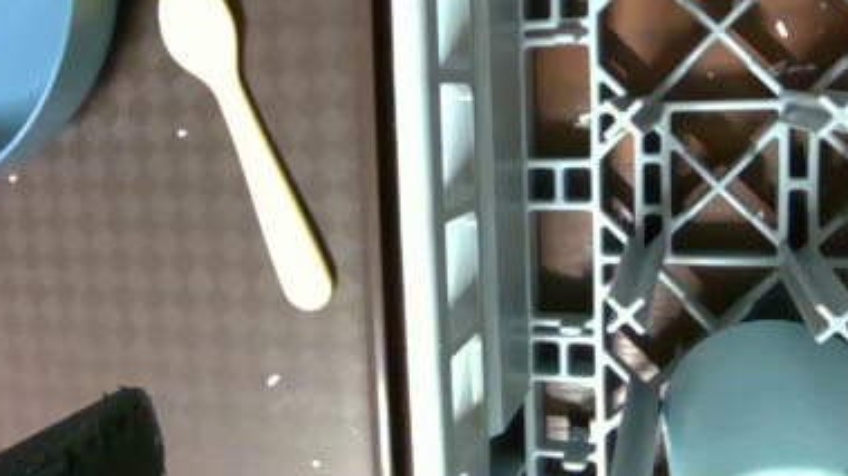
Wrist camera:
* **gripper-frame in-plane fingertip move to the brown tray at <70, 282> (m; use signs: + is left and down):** +0.212, +0.119
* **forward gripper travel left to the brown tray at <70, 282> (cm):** 22.5
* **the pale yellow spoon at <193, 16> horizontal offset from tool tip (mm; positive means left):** +135
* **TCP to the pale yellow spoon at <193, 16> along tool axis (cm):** 24.0
